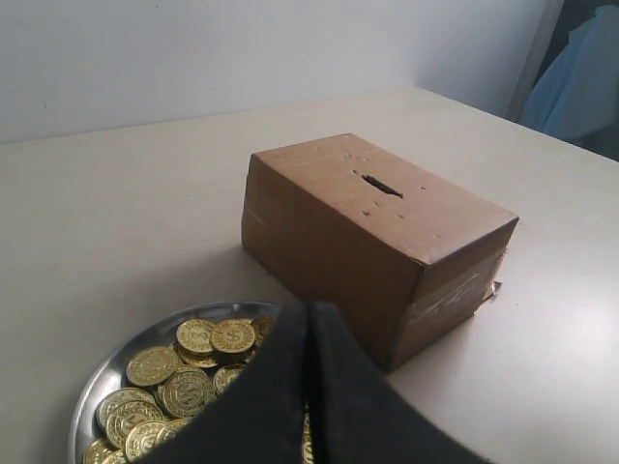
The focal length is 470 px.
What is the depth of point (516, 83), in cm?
139.4
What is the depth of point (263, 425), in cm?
6.7
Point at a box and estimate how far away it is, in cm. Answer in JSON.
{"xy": [358, 229], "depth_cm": 33.9}
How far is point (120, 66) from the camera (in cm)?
65.7
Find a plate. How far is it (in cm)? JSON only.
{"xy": [108, 379], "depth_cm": 31.5}
